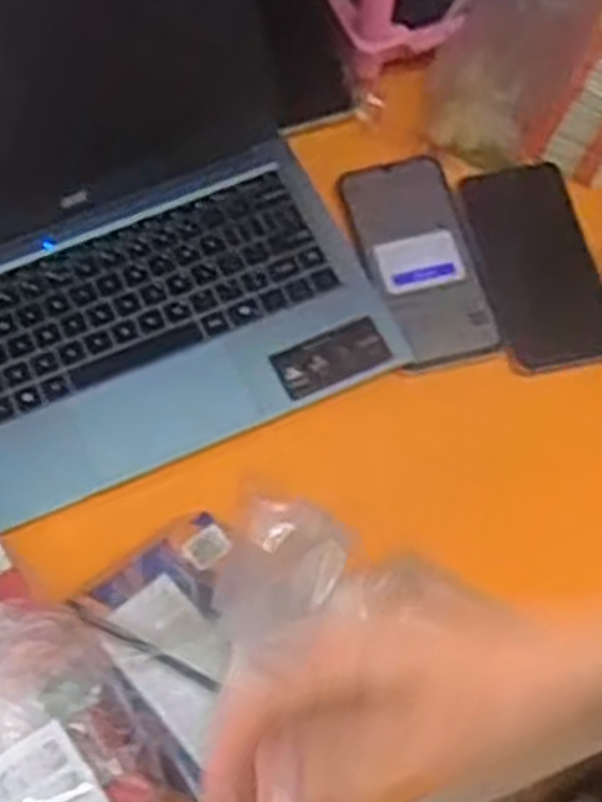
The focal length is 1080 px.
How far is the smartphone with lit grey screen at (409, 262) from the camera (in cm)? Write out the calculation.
Endpoints: (383, 164), (450, 364)
True size ≈ 14.9 cm
Size in pixels = √((450 - 383)² + (364 - 164)²) = 211 px
Depth = focal length · true size / size in pixels = 1080 · 14.9 / 211 = 76.3 cm
